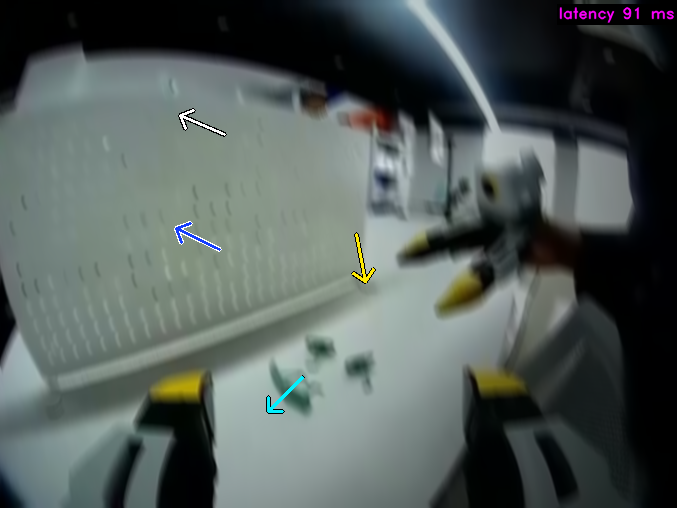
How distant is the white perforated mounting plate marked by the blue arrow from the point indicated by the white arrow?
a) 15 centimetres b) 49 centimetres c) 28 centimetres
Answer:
a
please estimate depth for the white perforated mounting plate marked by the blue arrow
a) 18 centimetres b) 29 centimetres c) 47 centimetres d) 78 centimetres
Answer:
b
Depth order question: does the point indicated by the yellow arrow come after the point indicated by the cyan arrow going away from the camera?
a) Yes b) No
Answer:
a
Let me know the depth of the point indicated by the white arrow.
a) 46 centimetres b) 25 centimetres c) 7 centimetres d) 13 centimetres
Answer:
b
